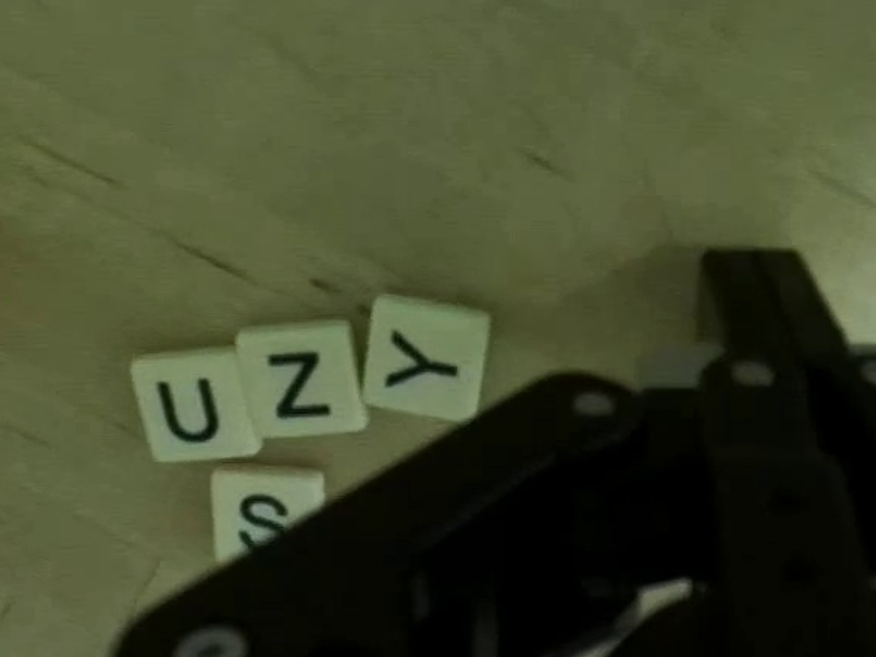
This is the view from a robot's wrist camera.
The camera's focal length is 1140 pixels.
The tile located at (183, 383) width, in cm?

I'd put it at 2 cm.

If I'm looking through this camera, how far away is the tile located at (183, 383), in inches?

The tile located at (183, 383) sits about 7 in away.

